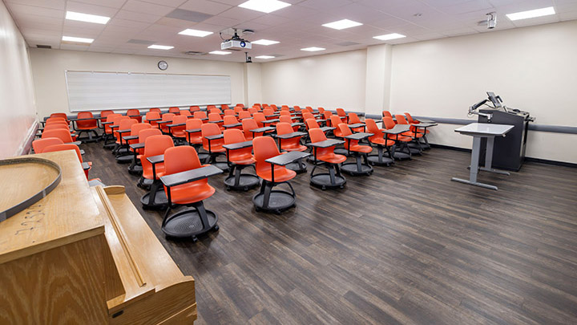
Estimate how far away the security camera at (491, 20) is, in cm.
501.4
